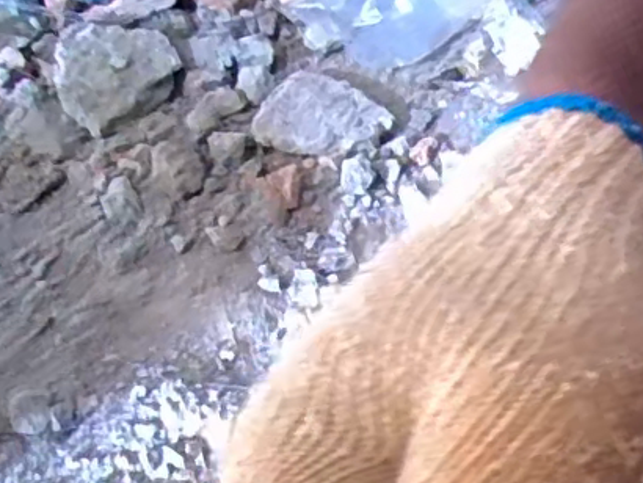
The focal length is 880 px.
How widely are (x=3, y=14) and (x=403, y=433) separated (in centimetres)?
64.0

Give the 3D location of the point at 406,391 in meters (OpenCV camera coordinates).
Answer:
(0.015, 0.026, 0.150)

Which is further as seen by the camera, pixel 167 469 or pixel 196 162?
pixel 196 162

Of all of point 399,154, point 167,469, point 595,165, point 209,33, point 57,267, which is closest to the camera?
point 595,165

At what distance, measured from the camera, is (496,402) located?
138 millimetres

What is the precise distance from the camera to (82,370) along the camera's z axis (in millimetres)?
543

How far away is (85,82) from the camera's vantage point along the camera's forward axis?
0.679 metres

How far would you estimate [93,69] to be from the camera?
2.231 feet

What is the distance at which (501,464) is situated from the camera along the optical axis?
0.435 ft

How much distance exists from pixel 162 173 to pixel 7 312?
146mm

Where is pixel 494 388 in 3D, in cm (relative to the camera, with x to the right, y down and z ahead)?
(2.8, 2.3, 14.0)

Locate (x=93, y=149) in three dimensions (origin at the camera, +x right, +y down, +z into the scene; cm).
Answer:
(-17.0, -6.8, 65.7)

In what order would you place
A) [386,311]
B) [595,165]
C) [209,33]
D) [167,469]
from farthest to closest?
[209,33], [167,469], [595,165], [386,311]

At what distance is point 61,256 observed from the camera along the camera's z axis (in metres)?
0.605

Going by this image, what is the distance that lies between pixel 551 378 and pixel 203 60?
2.005ft

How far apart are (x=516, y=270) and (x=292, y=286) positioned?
0.437 meters

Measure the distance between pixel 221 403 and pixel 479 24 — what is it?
0.396 meters

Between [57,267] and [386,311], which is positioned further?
[57,267]

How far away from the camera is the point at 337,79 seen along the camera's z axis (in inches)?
27.87

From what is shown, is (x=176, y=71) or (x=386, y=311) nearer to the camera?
(x=386, y=311)

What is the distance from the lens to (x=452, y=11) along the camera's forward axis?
726 millimetres

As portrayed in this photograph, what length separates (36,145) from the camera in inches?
25.74

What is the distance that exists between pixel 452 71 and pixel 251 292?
273mm
